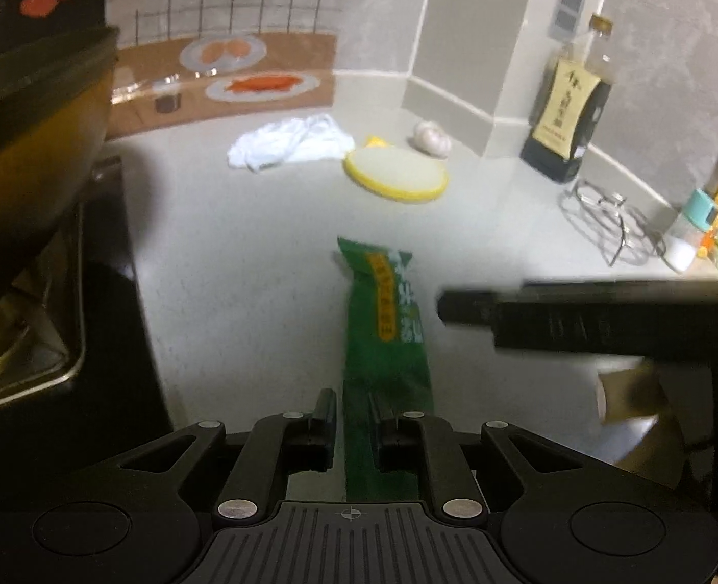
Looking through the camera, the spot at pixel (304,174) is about 0.37 metres away.
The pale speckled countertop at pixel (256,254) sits 0.28 metres from the camera.
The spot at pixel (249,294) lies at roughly 0.25 metres from the camera.
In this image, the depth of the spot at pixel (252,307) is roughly 0.24 metres.
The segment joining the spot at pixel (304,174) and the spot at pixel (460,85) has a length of 0.31 metres.
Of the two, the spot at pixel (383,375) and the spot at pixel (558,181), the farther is the spot at pixel (558,181).
